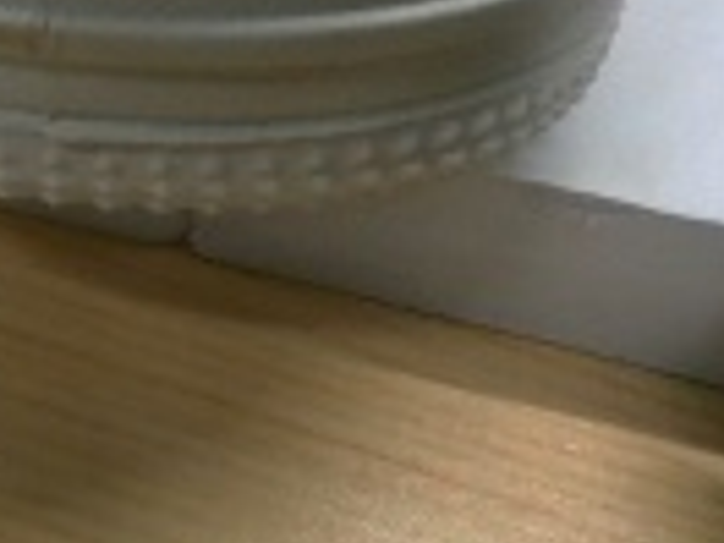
[request] Which of the point at (145, 194) and the point at (90, 386) is at the front, depth-wise?
[reply] the point at (145, 194)
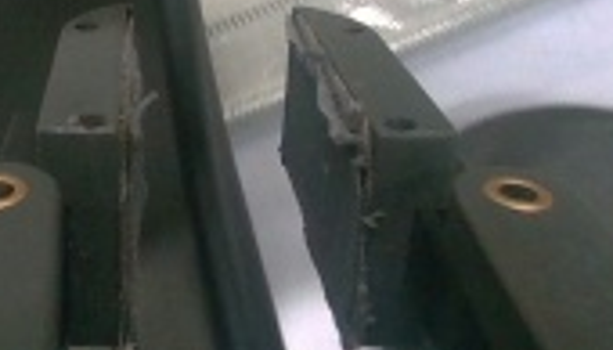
[request] Which of the point at (542, 203) and the point at (582, 59) is at the front, depth-wise?
[reply] the point at (542, 203)
